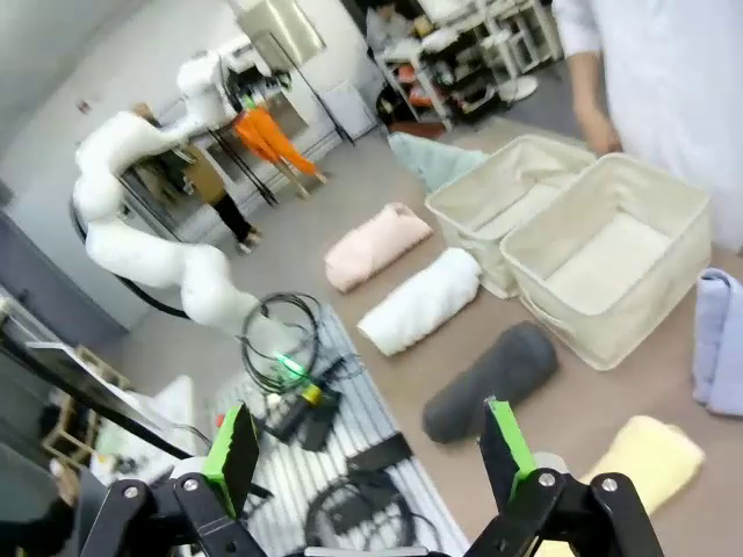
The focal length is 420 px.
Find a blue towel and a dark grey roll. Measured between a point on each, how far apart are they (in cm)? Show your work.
Blue towel: at (718, 324), depth ≈ 34.2 cm
Dark grey roll: at (519, 362), depth ≈ 54.4 cm
Difference across the image ≈ 18.3 cm
Depth difference = 54.4 - 34.2 = 20.2 cm
Straight-line distance = sqrt(difference across the image^2 + depth difference^2) = sqrt(18.3^2 + 20.2^2) = 27.3 cm
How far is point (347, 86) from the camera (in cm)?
386.0
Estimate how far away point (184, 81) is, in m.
0.93
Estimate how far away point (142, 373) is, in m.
3.41
